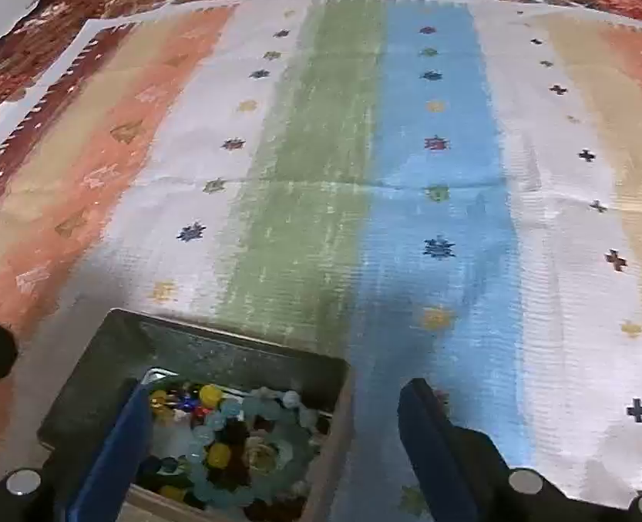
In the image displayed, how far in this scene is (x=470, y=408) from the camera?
0.844ft

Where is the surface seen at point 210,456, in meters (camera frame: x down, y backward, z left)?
(0.109, -0.243, 0.060)

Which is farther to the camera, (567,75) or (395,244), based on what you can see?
(567,75)

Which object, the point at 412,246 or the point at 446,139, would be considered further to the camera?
the point at 446,139

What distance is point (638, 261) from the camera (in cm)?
30.7

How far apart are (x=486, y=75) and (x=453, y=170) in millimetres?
166

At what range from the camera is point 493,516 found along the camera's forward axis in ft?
0.23

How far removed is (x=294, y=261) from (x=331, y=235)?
3.5cm

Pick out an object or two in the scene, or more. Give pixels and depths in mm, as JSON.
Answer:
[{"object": "box", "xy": [92, 368], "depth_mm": 242}]

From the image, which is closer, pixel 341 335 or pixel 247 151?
pixel 341 335

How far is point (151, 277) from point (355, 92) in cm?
28.0

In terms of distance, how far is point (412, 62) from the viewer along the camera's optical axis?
0.50 metres

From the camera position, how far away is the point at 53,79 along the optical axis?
2.015ft

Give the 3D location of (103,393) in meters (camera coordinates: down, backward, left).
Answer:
(0.078, -0.248, 0.126)

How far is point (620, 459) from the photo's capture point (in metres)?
0.22

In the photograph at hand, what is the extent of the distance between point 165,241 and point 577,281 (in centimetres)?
31.7

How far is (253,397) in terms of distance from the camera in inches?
10.29

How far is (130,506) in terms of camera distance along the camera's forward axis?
0.23 m
